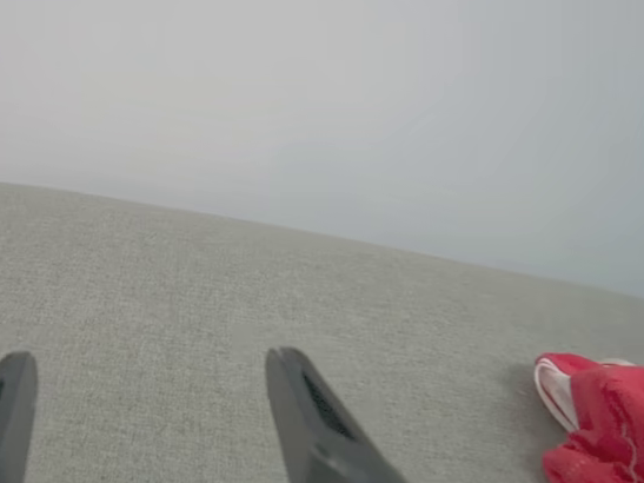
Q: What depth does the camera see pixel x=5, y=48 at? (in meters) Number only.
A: 0.516
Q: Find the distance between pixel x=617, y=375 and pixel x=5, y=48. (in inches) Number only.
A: 21.4
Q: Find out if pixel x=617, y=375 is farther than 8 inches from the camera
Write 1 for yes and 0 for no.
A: 1
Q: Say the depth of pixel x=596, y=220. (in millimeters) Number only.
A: 719
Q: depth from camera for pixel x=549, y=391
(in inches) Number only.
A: 13.7
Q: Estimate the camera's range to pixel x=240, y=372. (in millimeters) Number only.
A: 311
